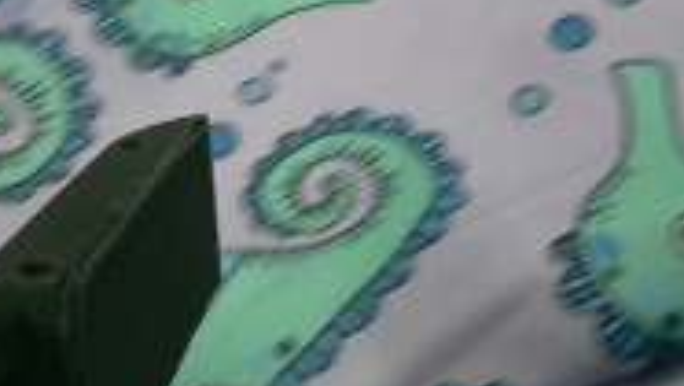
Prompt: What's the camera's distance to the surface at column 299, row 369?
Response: around 13.5 cm

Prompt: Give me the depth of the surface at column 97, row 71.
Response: around 17.7 cm

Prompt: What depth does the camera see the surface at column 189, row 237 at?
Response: around 9.4 cm

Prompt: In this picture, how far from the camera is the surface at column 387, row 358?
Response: around 13.3 cm

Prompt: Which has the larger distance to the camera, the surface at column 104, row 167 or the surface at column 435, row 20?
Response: the surface at column 435, row 20

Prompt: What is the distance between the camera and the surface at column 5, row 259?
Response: around 7.2 cm

